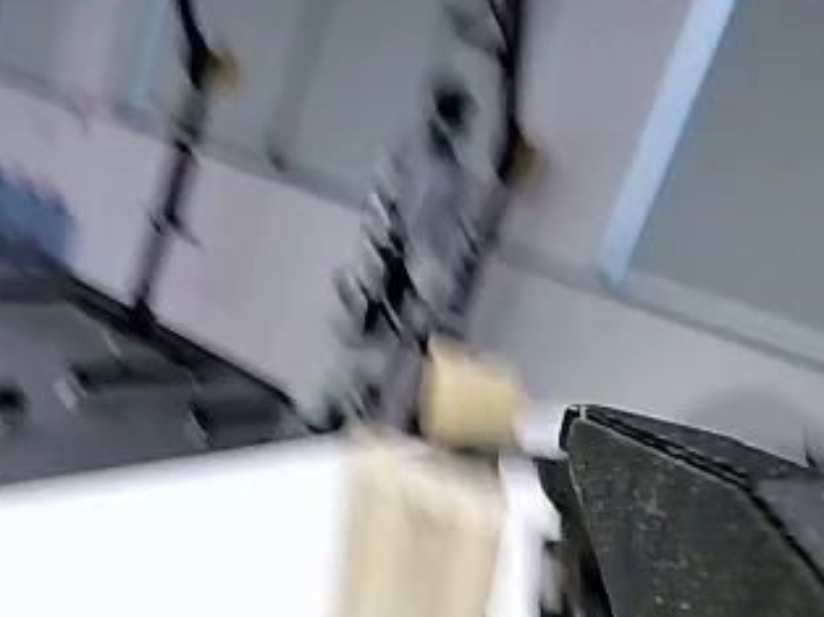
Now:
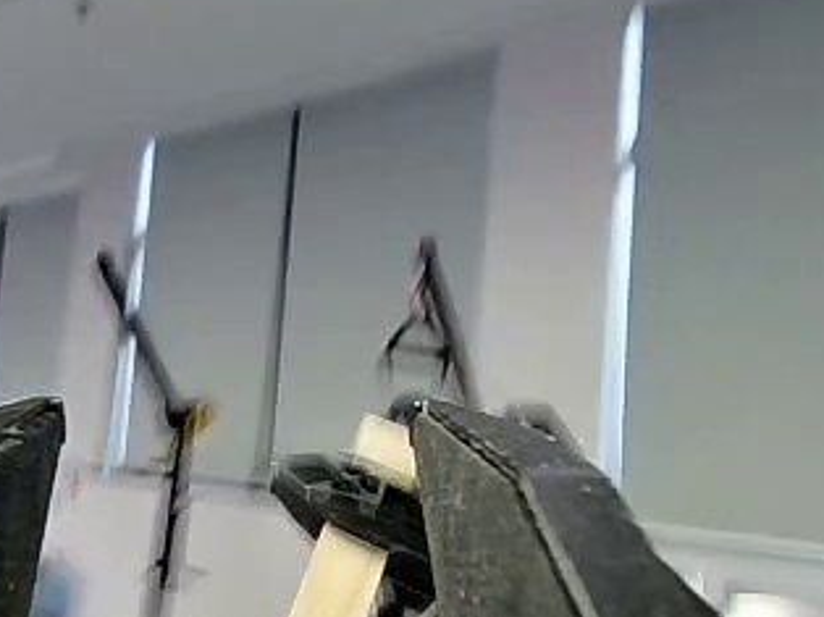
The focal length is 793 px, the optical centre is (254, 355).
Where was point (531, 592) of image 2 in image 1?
on the gripper
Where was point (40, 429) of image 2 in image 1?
on the gripper
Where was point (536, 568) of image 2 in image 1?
on the gripper
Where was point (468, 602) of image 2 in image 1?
on the gripper
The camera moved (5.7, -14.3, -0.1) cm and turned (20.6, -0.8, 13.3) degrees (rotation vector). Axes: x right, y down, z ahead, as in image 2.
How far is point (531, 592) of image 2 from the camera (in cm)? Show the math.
Same point in image 1: it moves with the camera, so can't triangulate
Estimated depth ≈ 6.7 cm
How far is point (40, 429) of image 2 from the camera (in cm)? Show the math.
Same point in image 1: it moves with the camera, so can't triangulate
Estimated depth ≈ 9.1 cm
